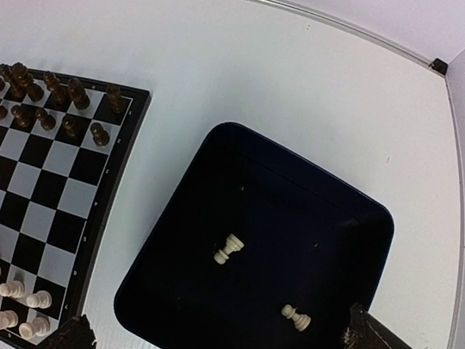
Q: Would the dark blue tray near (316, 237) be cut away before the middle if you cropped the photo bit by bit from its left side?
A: no
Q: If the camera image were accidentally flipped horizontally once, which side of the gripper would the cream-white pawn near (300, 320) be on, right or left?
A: left
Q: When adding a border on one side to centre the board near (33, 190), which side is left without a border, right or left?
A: right
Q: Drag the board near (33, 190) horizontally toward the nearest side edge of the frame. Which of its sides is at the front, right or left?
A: left
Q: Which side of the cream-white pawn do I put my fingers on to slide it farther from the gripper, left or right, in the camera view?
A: left
